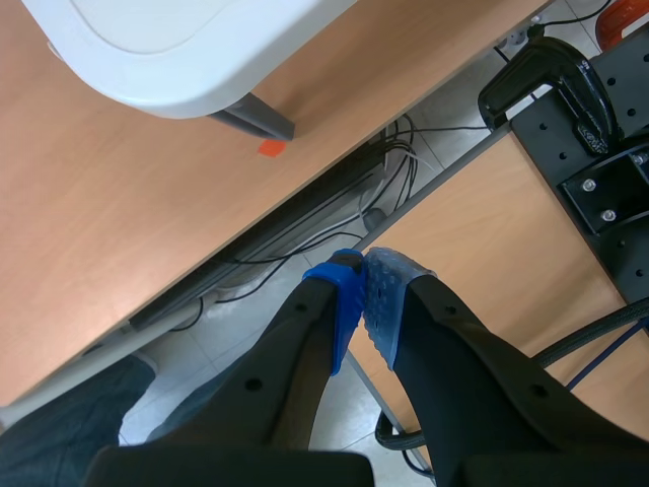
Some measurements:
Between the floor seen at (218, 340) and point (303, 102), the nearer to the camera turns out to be point (303, 102).
